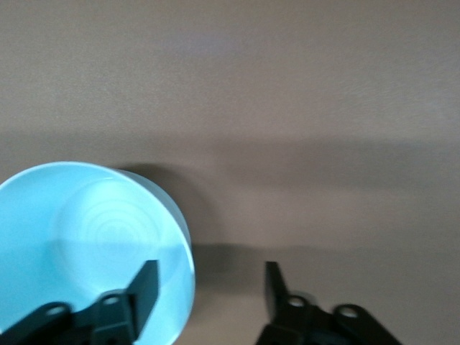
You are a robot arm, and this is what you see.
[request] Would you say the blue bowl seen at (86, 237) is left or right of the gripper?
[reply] left
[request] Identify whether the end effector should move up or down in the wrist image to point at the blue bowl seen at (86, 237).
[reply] up
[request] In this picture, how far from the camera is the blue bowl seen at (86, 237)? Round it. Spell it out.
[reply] eighteen centimetres
